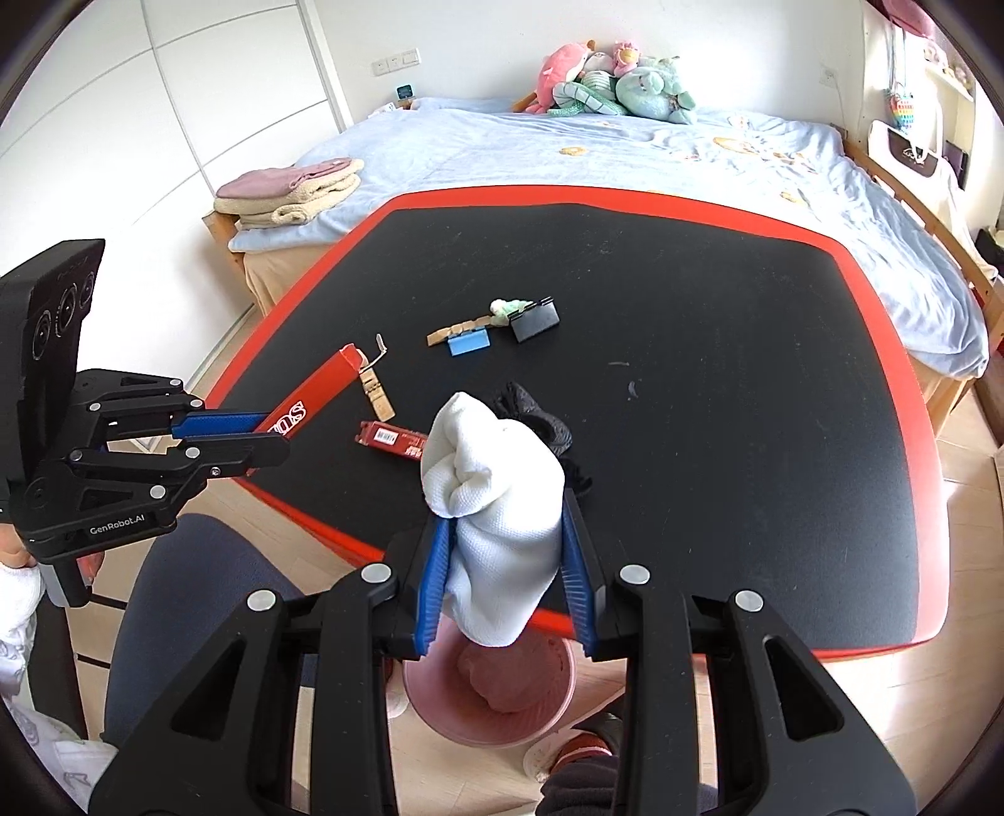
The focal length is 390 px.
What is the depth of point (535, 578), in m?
0.103
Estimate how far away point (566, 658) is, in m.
0.381
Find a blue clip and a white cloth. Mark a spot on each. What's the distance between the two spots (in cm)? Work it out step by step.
Blue clip: pixel (469, 341), depth ≈ 30.5 cm
White cloth: pixel (489, 474), depth ≈ 9.2 cm
Difference across the image ≈ 7.3 cm
Depth difference = 30.5 - 9.2 = 21.3 cm
Distance = √(difference across the image² + depth difference²) = √(7.3² + 21.3²) = 22.5 cm
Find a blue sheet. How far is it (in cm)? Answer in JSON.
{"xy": [789, 171], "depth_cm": 65.5}
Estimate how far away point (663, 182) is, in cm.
59.9
